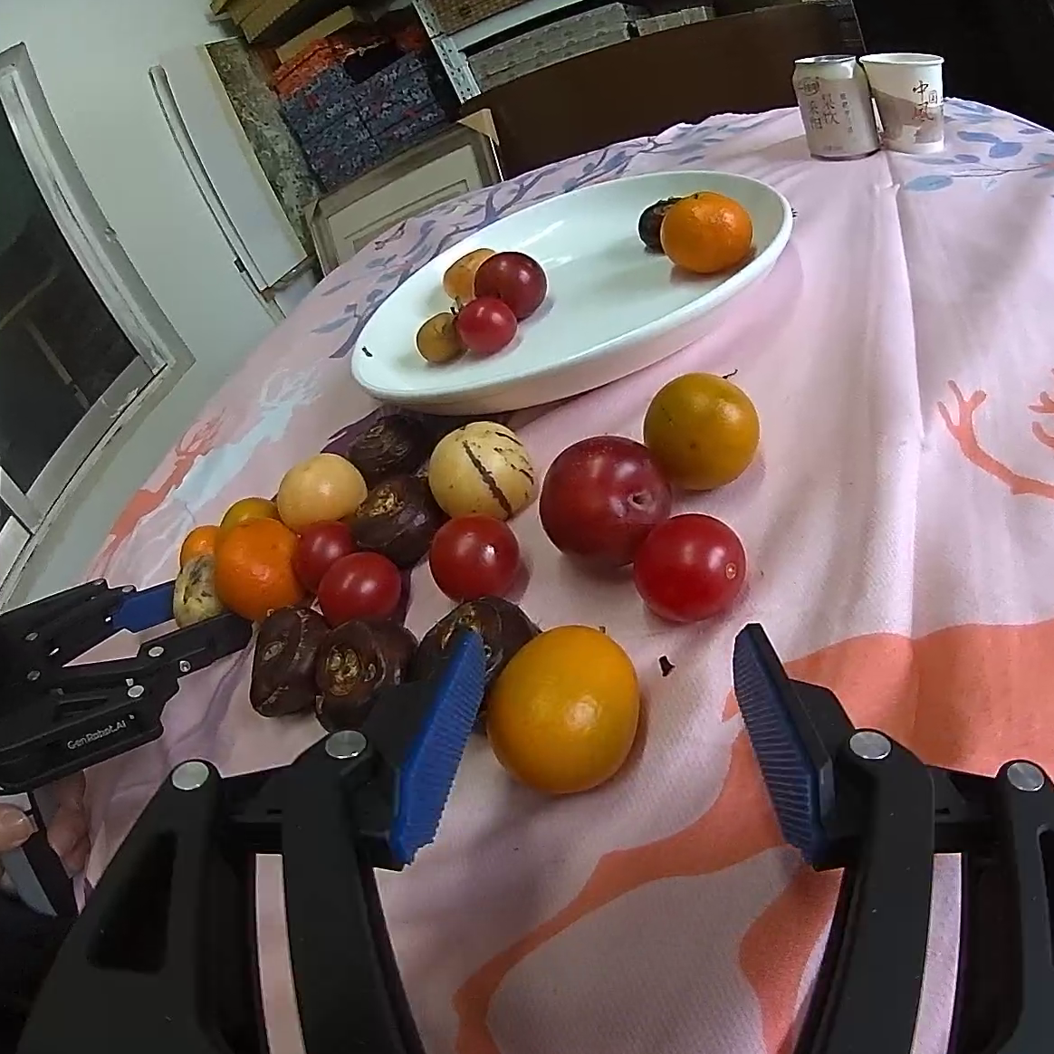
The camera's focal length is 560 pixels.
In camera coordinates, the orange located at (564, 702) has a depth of 11.6 cm.
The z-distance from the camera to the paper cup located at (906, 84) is 30.2 cm.
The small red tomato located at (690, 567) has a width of 3.0 cm.
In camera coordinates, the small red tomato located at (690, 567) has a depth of 13.9 cm.
